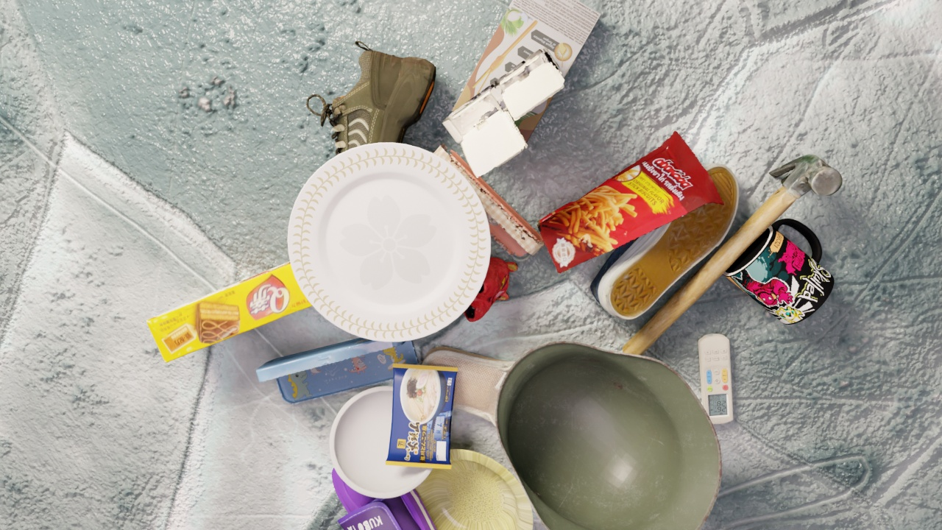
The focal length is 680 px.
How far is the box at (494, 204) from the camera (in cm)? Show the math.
Edges: (434, 150), (537, 251)
True size ≈ 18.5 cm
Size in pixels = √((537 - 434)² + (251 - 150)²) = 144 px
Depth = focal length · true size / size in pixels = 680 · 18.5 / 144 = 87.4 cm
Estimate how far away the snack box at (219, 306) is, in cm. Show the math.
Edges: (155, 342), (298, 284)
True size ≈ 20.3 cm
Size in pixels = √((298 - 155)² + (342 - 284)²) = 154 px
Depth = focal length · true size / size in pixels = 680 · 20.3 / 154 = 89.6 cm
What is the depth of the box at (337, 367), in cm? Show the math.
Edges: (261, 381), (414, 346)
True size ≈ 21.4 cm
Size in pixels = √((414 - 261)² + (381 - 346)²) = 157 px
Depth = focal length · true size / size in pixels = 680 · 21.4 / 157 = 92.7 cm
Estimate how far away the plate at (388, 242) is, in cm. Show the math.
Edges: (288, 242), (491, 242)
True size ≈ 24.5 cm
Size in pixels = 491 - 288 = 203 px
Depth = focal length · true size / size in pixels = 680 · 24.5 / 203 = 82.1 cm
